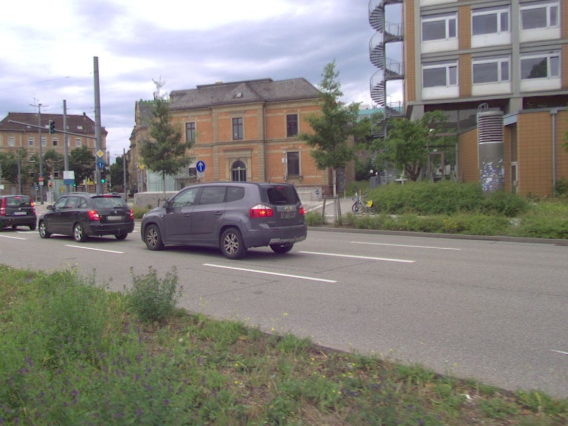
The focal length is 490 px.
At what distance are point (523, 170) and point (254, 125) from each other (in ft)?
105

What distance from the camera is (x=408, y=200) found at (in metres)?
23.7

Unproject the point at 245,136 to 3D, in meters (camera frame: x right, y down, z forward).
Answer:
(-4.38, -8.39, 54.45)

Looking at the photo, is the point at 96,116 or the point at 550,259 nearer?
the point at 550,259

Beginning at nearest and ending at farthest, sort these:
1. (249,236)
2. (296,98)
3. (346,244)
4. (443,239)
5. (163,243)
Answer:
1. (249,236)
2. (163,243)
3. (346,244)
4. (443,239)
5. (296,98)

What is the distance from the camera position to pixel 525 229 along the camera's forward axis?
15.3m

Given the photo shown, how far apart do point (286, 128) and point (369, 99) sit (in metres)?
9.84

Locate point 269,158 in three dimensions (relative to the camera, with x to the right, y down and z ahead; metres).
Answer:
(-1.75, -5.92, 54.76)

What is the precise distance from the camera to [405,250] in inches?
507

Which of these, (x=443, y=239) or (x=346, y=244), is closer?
(x=346, y=244)

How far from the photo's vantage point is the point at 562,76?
37.8m

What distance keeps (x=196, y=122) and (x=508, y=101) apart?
32.6 m

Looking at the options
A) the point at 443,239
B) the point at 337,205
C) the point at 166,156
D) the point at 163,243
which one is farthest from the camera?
the point at 166,156

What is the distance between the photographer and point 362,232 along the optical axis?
1756 centimetres

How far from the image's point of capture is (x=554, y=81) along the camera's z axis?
3796 centimetres

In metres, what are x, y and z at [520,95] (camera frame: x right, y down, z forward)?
(17.35, -8.53, 38.17)

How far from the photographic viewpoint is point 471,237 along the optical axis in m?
15.5

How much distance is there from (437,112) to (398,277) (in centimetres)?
3558

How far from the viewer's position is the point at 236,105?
53.9 metres

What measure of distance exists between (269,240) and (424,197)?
48.6 feet

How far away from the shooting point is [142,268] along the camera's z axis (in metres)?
9.32

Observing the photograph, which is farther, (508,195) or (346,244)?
(508,195)

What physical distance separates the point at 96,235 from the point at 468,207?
15162mm
